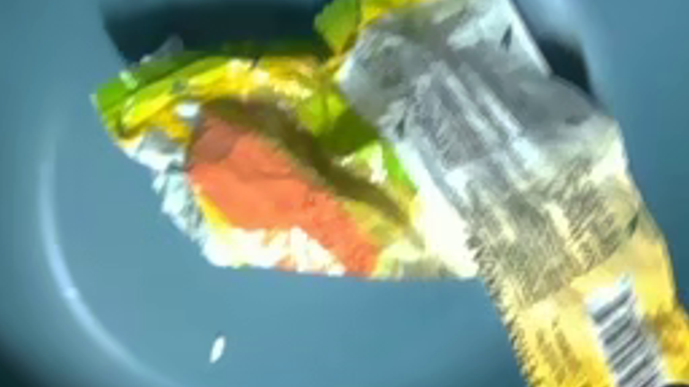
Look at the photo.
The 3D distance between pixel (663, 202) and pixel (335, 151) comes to 8.5 centimetres.
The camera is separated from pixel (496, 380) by 22.2 centimetres.
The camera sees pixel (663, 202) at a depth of 21.4 centimetres.
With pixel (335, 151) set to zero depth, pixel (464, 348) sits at 5.1 centimetres.
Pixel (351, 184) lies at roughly 17.4 centimetres from the camera.
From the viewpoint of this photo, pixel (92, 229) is 19.2 centimetres away.
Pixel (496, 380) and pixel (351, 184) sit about 7.6 centimetres from each other.
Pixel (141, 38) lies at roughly 18.3 centimetres from the camera.
